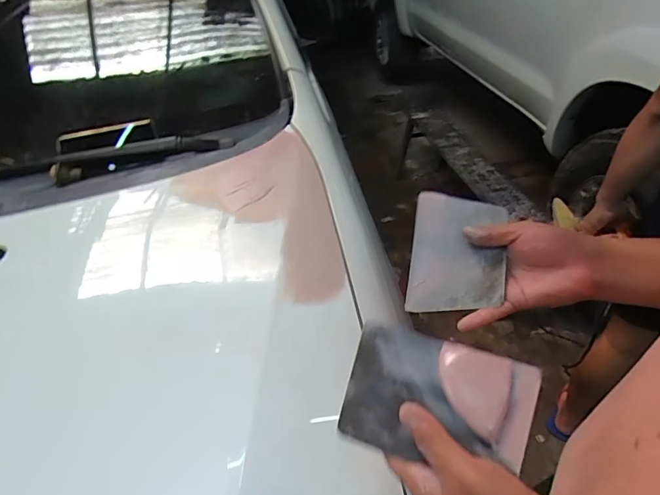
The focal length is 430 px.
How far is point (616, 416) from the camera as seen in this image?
346mm

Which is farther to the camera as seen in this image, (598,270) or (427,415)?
(598,270)

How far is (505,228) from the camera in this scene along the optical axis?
1.491 feet

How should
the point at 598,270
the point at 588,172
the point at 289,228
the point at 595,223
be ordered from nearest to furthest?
the point at 598,270
the point at 289,228
the point at 595,223
the point at 588,172

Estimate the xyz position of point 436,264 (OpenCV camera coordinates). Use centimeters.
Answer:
(11.9, 1.9, 48.5)

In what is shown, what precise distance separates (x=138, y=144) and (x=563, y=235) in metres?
0.698

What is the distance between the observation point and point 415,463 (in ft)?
1.008

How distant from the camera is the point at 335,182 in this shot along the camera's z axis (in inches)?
47.88

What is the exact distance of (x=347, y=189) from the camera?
1.273 metres

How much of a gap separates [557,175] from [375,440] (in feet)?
6.214

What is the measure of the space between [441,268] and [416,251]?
0.034m

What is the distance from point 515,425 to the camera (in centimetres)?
31.8

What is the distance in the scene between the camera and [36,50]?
6.642ft

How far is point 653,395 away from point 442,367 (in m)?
0.151

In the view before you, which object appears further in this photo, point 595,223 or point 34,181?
point 595,223

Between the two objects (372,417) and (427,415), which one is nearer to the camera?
(427,415)

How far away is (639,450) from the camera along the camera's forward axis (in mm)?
299

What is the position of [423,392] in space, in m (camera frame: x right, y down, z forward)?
(0.074, 0.113, 0.339)

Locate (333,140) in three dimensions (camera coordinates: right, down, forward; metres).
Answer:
(0.008, -0.268, 1.085)

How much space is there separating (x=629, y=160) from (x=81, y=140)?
1094 millimetres

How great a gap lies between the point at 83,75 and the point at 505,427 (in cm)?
228.1

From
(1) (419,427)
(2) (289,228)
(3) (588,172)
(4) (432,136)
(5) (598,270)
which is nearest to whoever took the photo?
(1) (419,427)

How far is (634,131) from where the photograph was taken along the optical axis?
90.0cm
